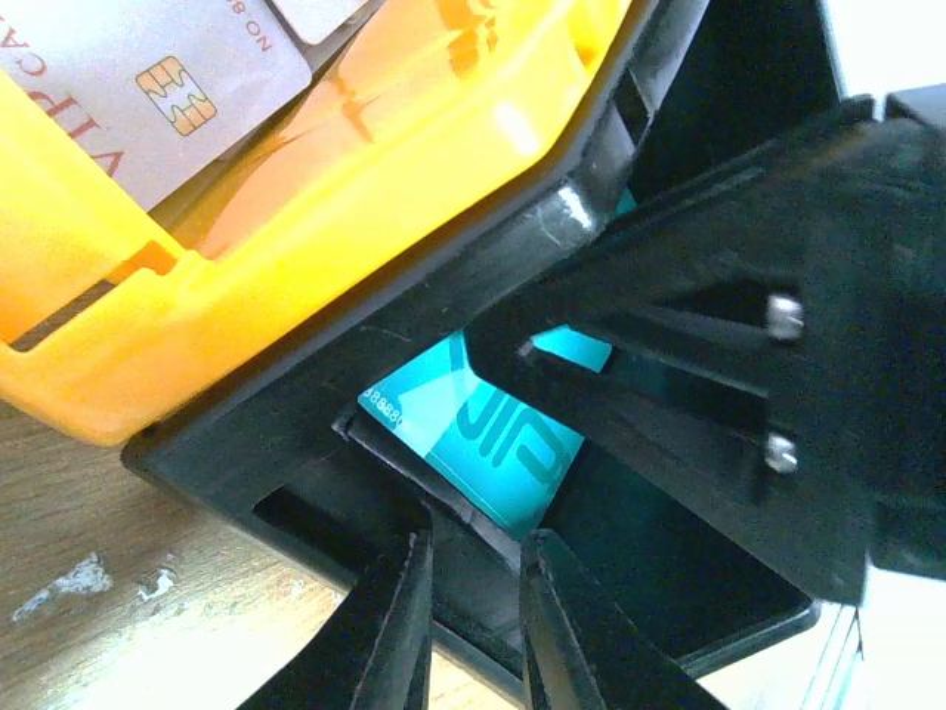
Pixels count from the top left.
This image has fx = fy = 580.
* **left/right shift for the white credit card at [155, 85]:** Left by 55 mm
* **fingertip-to-teal credit card at [507, 454] distance:** 58 mm
